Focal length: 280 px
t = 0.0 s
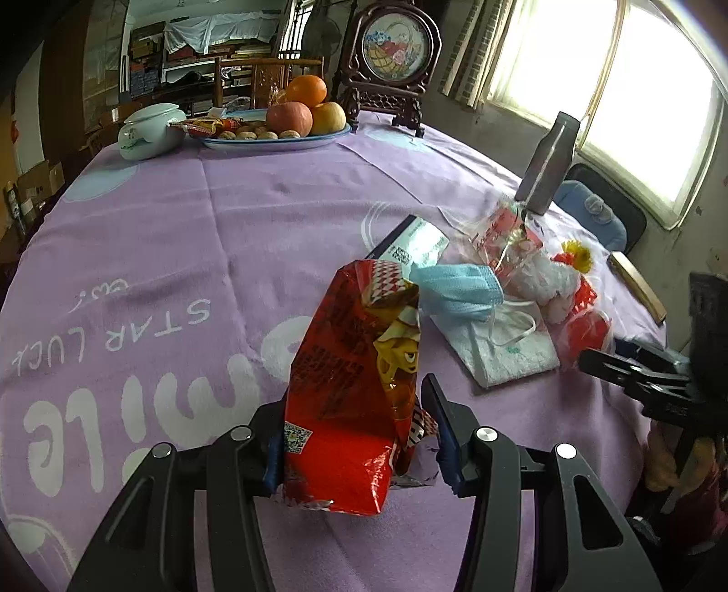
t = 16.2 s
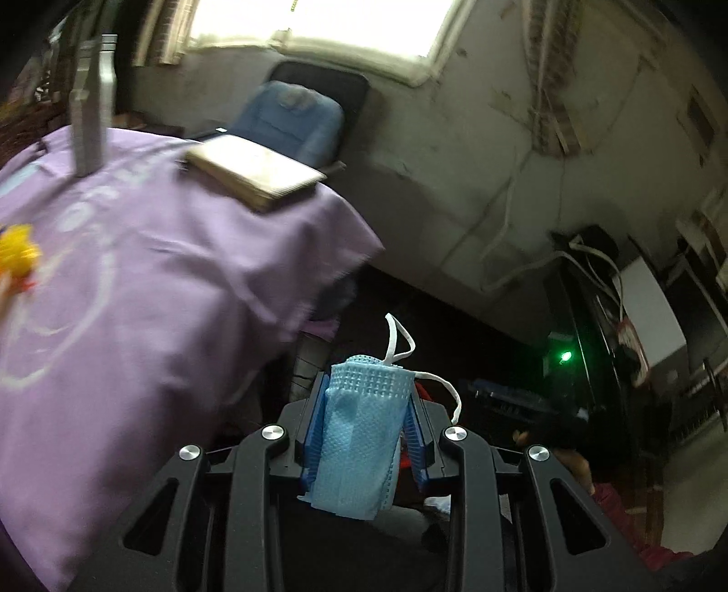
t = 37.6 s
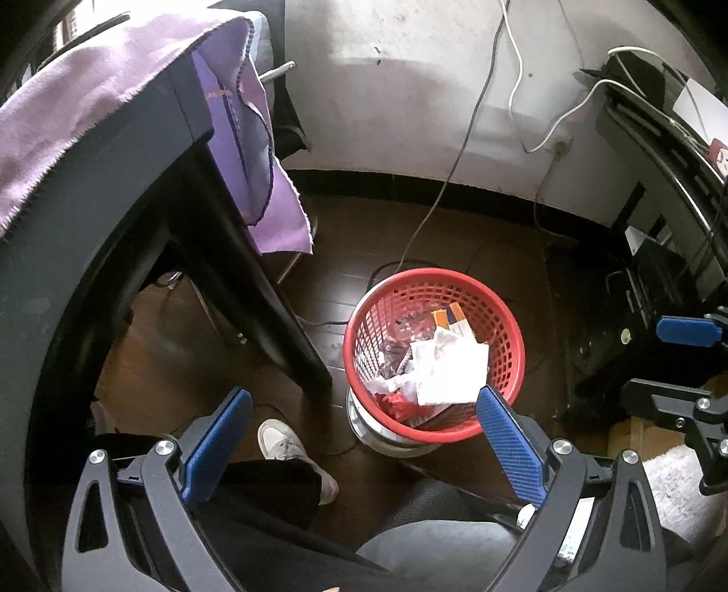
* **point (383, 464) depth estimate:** 62 cm
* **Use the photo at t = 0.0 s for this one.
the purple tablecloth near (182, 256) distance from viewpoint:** 19 cm
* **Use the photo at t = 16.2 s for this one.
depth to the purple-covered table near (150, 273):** 15 cm
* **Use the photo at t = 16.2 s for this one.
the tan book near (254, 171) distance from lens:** 24 cm
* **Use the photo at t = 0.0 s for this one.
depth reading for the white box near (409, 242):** 22 cm
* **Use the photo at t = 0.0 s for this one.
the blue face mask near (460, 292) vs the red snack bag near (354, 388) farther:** The blue face mask
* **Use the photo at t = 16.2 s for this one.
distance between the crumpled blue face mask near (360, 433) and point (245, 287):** 13 cm
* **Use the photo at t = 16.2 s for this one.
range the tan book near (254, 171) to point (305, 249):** 10 cm
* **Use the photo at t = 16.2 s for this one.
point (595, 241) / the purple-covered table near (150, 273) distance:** 101 cm
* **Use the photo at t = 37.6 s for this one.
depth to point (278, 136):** 57 cm
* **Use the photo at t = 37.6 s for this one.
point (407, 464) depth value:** 61 cm
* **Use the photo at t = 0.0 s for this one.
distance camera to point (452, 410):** 9 cm
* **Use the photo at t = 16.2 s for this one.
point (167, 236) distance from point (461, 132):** 93 cm
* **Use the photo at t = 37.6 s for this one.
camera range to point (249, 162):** 20 cm
